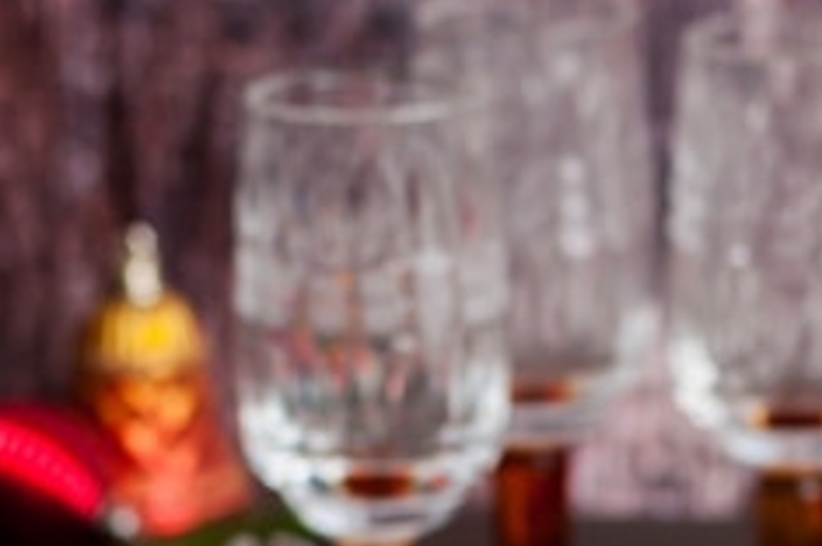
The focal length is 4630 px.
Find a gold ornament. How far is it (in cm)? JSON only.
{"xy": [159, 397], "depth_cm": 132.1}
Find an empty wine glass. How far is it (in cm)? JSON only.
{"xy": [557, 299], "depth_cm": 124.8}
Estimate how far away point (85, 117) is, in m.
1.358
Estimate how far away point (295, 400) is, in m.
1.136
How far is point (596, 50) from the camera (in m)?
1.237
